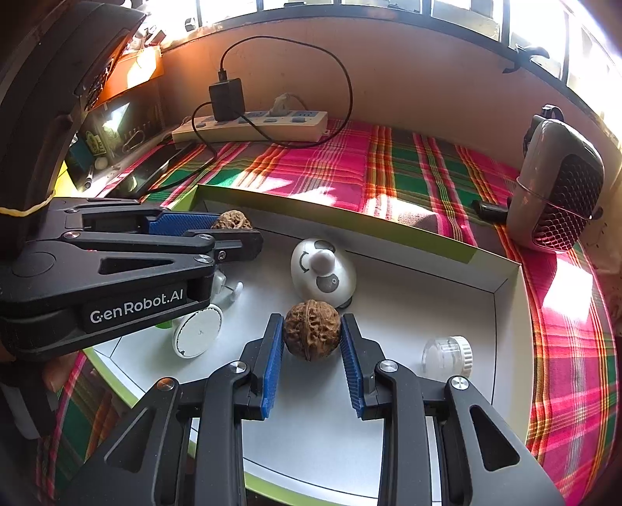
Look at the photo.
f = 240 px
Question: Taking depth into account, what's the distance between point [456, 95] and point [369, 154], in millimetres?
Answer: 209 millimetres

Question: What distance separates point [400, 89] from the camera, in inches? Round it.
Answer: 11 inches

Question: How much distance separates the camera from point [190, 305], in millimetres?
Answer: 80 millimetres

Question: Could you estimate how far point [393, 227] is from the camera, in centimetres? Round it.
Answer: 13 centimetres

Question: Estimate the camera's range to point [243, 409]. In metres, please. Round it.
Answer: 0.06 metres

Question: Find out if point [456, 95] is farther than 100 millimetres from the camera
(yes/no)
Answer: Yes

